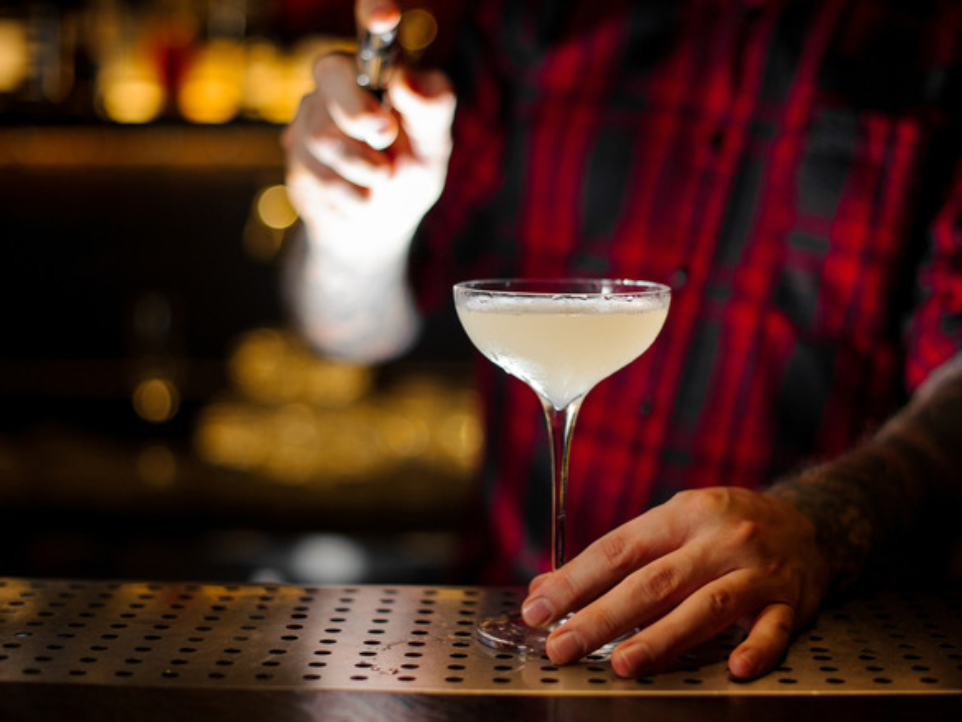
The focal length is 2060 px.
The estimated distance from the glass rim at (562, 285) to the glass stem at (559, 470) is 3.7 inches.
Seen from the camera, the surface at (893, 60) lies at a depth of 47.5 inches.
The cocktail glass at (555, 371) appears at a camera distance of 35.4 inches.
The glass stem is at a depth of 34.7 inches.
